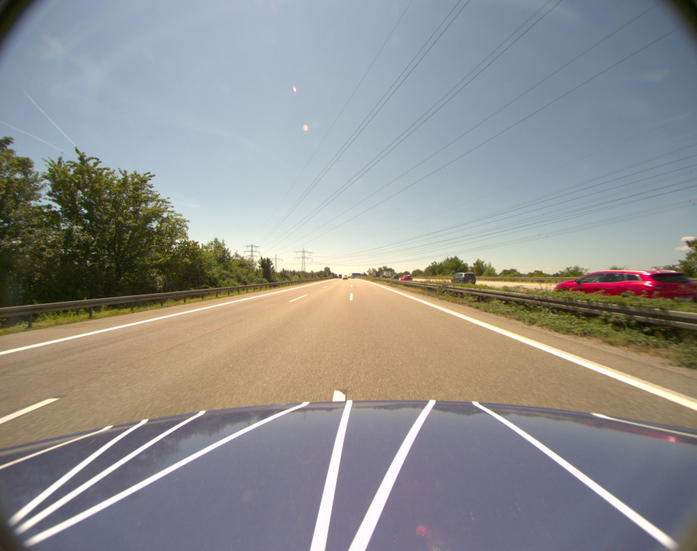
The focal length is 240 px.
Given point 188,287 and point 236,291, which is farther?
point 236,291

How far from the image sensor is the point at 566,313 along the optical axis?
7.04 metres

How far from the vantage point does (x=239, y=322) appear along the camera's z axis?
9.02 meters

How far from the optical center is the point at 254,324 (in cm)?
866

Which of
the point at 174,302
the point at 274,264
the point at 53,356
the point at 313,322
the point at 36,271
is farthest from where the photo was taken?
the point at 274,264

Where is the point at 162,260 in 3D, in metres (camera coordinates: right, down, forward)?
(-15.65, -1.48, 20.41)

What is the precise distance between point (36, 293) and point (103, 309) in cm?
252

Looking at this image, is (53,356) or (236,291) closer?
(53,356)

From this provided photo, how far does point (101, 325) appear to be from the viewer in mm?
9448

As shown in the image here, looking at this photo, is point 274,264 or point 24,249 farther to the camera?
point 274,264

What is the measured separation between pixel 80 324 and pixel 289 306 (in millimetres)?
8238

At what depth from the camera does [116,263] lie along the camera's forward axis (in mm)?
15728

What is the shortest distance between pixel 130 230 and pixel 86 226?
273cm

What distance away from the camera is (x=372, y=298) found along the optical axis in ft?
54.3

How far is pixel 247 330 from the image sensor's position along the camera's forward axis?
306 inches

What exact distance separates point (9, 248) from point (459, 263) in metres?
82.2

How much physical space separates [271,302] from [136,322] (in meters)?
7.26

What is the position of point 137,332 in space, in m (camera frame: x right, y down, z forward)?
(-6.88, 1.77, 7.91)

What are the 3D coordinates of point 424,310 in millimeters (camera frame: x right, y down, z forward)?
(3310, 1431, 10817)

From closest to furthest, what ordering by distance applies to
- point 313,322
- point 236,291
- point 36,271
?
point 313,322 < point 36,271 < point 236,291

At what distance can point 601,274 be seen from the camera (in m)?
27.9

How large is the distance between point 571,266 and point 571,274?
1059mm

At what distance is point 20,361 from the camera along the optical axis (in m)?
5.33
